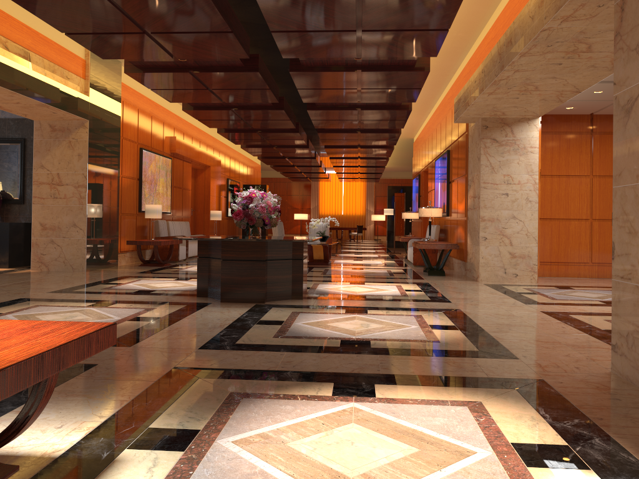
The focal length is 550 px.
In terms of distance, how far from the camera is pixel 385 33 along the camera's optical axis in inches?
268

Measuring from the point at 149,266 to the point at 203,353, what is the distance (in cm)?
790

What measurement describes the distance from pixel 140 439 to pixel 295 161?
61.6 ft

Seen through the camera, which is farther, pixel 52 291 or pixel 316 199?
pixel 316 199

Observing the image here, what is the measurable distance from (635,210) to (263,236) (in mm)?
4872

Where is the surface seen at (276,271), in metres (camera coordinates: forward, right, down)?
(6.59, -0.52, 0.65)

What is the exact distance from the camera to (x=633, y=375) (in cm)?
330

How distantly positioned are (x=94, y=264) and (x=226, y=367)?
7.65 metres

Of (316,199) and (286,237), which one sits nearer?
(286,237)

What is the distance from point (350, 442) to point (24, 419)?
126 centimetres

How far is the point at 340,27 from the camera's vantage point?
660cm

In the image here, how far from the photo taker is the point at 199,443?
2.32 metres

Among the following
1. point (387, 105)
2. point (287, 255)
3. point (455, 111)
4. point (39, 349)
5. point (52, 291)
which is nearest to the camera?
point (39, 349)

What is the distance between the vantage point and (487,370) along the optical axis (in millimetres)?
3566

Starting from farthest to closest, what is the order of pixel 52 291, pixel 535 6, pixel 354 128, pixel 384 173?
pixel 384 173, pixel 354 128, pixel 52 291, pixel 535 6

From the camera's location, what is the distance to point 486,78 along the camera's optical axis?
7.26 metres

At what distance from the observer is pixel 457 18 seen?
28.4ft

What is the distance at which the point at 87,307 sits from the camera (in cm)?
591

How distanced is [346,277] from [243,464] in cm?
749

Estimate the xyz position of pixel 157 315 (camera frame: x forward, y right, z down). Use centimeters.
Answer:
(543, -159, 97)

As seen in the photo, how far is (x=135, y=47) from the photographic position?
24.5 ft

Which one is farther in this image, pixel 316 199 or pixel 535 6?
pixel 316 199

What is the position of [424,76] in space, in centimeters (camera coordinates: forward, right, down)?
(873, 166, -223)
